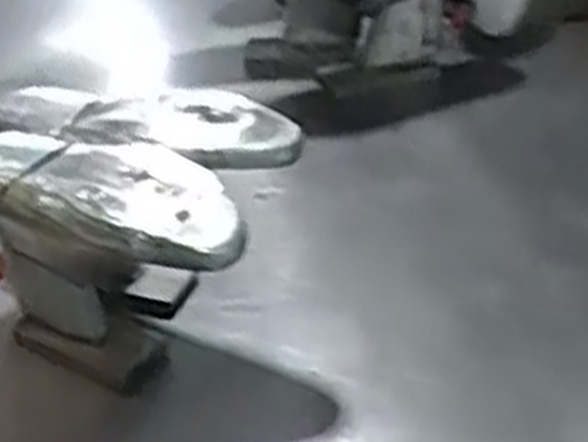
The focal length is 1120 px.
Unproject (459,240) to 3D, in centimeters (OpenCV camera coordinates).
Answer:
(15.5, 1.9, 106.6)

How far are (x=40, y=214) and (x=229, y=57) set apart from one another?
58.0cm

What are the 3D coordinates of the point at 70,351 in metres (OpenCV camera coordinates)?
(-0.180, 0.105, 0.890)

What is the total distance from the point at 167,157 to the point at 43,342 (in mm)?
205

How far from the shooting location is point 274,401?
84.6 centimetres

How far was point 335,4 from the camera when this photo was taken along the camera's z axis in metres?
1.261

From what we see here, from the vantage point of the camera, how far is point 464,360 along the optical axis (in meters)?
0.899

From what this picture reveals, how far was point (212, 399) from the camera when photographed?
0.847 meters

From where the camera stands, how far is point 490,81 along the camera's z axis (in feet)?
4.261

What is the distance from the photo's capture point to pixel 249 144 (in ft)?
2.752

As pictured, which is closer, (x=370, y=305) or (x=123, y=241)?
(x=123, y=241)

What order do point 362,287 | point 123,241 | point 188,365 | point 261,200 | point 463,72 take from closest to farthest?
1. point 123,241
2. point 188,365
3. point 362,287
4. point 261,200
5. point 463,72

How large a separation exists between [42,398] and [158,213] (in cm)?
23.2

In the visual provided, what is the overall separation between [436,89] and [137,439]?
0.678 metres

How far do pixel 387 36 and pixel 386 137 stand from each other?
0.214 metres

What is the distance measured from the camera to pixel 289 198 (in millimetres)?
1063

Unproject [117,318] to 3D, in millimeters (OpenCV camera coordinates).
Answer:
(-146, 80, 916)

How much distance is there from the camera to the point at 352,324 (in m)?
0.937

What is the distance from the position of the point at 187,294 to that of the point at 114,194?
213mm

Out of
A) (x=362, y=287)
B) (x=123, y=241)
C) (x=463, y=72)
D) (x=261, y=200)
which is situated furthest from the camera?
(x=463, y=72)

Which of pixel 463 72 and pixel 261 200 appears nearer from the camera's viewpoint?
pixel 261 200

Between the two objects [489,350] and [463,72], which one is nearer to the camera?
[489,350]

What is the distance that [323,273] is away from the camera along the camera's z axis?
39.33 inches
